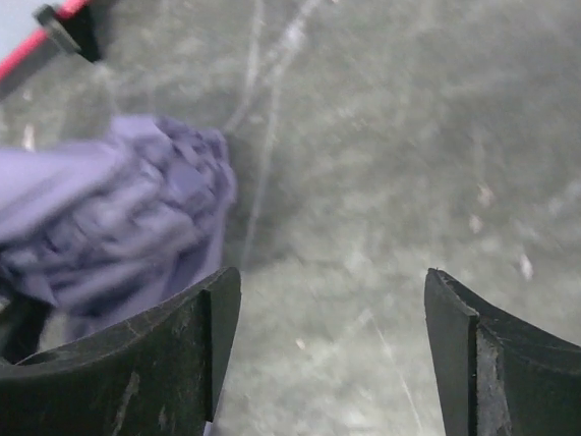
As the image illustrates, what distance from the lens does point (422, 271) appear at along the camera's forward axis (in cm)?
22.5

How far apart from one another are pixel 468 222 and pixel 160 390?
0.173 m

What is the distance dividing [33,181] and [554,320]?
0.859 feet

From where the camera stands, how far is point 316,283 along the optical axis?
252 millimetres

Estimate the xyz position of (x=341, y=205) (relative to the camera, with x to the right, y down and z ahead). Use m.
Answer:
(0.029, -0.007, 0.248)

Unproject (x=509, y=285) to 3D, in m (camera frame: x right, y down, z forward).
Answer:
(0.108, 0.033, 0.204)

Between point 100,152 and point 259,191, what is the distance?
87 millimetres

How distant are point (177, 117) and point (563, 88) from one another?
9.12 inches

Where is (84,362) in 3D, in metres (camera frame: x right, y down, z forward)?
(-0.034, 0.024, 0.079)

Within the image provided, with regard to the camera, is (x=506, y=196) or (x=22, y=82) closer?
(x=506, y=196)

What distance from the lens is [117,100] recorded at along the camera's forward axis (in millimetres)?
331

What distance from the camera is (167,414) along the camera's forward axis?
95 mm

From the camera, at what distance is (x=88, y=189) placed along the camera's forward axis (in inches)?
9.30

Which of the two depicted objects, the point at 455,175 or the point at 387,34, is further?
the point at 387,34

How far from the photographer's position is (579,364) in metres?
0.058

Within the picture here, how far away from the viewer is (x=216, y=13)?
11.68 inches

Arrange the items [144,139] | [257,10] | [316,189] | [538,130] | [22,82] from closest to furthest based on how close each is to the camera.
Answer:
1. [538,130]
2. [144,139]
3. [316,189]
4. [257,10]
5. [22,82]

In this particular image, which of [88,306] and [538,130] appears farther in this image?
[88,306]

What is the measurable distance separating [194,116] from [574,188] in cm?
22.8

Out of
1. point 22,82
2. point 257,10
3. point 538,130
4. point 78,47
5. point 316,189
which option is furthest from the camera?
point 22,82

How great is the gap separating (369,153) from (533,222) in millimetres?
93

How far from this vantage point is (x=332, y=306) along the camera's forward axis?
246 mm

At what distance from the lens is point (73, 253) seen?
257 mm
